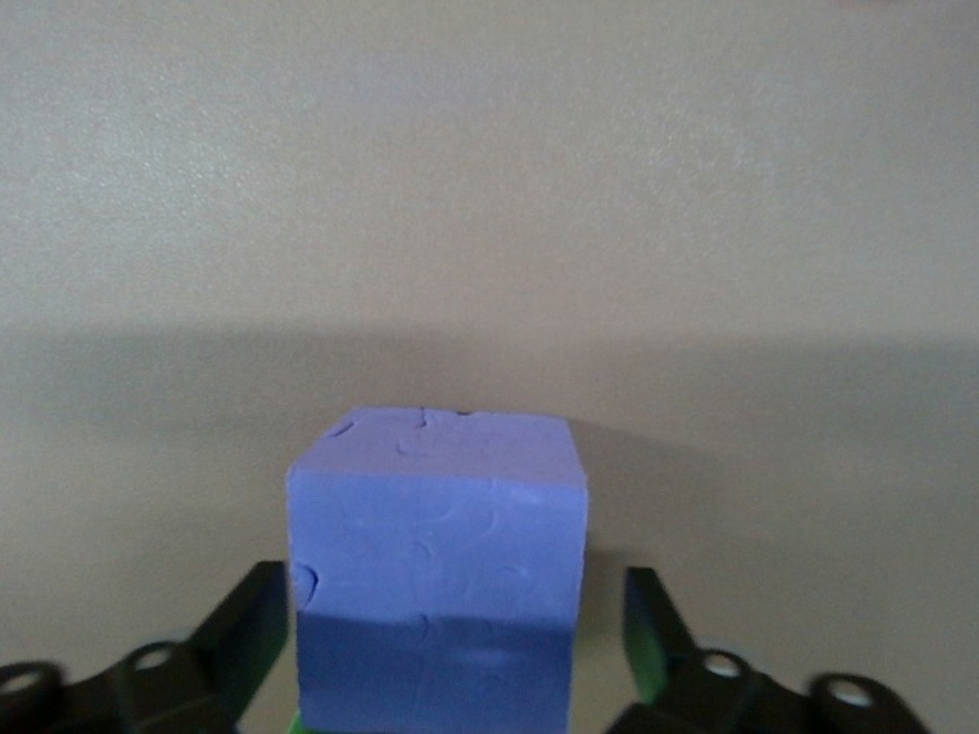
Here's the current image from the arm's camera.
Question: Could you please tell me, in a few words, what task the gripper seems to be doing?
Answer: Picking up a block

Question: Estimate the sideways and vertical offset of the purple block seen at (438, 566) from the gripper's line of sight. Roughly is fine. Spell it out.
Answer: left zero centimetres, then up three centimetres

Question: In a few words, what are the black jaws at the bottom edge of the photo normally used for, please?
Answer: Grasping and holding objects

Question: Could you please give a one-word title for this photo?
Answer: Gripper

